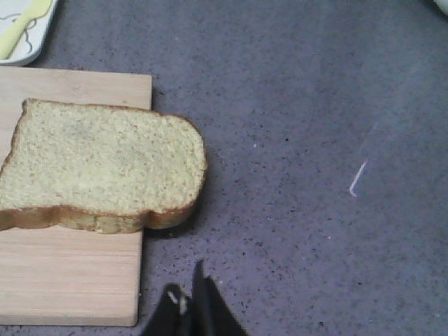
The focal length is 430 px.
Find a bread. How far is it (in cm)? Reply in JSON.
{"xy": [89, 167], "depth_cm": 30.1}
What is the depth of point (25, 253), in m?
0.274
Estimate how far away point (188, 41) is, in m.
0.472
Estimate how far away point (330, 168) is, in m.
0.363
